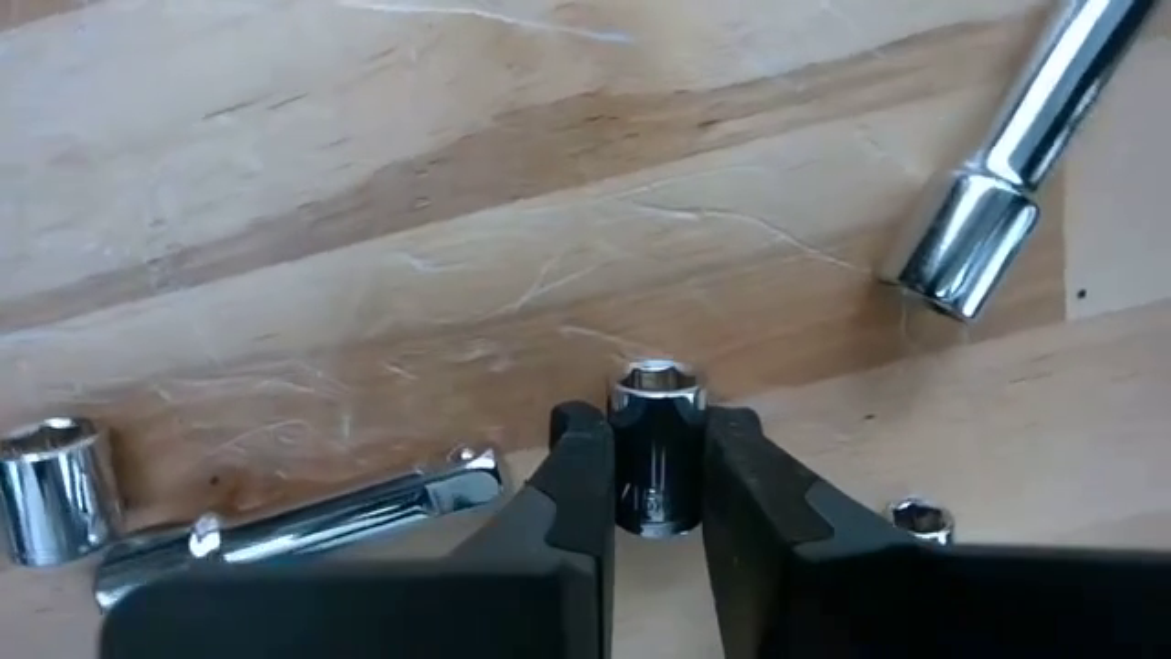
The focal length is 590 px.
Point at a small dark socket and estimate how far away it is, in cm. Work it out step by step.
Location: (657, 440)
Edge pixels: (657, 359), (657, 537)
Size in pixels = 537 - 359 = 178 px
True size ≈ 2.8 cm
Distance = focal length · true size / size in pixels = 590 · 2.8 / 178 = 9.3 cm
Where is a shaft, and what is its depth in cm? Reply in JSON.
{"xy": [970, 240], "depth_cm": 8.8}
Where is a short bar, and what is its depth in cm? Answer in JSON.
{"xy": [302, 533], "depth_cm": 9.7}
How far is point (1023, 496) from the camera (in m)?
0.105
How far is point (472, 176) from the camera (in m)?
0.089
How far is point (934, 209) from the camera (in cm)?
9.0
